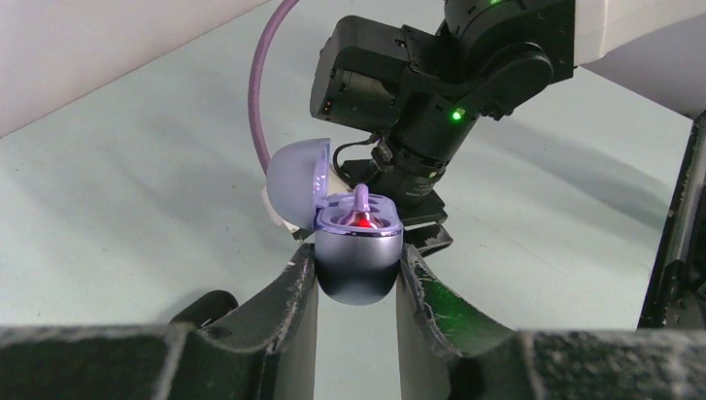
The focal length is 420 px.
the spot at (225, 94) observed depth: 0.583 metres.
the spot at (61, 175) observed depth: 0.477 metres.
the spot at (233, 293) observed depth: 0.417 metres.
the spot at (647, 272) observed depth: 0.485 metres.
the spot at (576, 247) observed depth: 0.495 metres.
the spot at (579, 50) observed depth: 0.240 metres.
